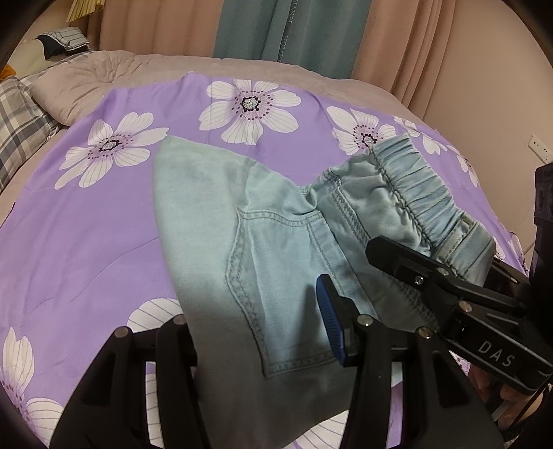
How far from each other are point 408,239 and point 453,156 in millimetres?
721

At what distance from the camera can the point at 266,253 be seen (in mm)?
124

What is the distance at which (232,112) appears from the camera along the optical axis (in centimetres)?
39.6

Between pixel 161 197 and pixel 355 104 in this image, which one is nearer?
pixel 161 197

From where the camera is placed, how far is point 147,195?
23.6 cm

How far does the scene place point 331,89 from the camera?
0.71 m

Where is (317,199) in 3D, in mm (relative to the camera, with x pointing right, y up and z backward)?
(32, 21, -165)

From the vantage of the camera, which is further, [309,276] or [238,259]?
[309,276]

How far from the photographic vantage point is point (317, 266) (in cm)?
14.0

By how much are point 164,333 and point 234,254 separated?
4.9cm

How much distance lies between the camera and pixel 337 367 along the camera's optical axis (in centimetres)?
9.4

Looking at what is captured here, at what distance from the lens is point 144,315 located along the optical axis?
14.2 centimetres

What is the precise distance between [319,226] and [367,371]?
11.6 cm

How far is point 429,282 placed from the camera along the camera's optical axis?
7.9cm

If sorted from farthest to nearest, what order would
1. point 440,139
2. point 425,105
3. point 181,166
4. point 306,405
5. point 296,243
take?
point 425,105
point 440,139
point 296,243
point 181,166
point 306,405

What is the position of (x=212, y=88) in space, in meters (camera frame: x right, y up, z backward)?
(-0.149, 0.313, -0.394)

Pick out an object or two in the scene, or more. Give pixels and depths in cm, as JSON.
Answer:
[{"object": "purple flowered sheet", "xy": [103, 221], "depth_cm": 19.2}, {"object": "elastic waistband", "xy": [425, 193], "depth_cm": 11.9}]

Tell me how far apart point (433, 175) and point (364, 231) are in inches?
2.62
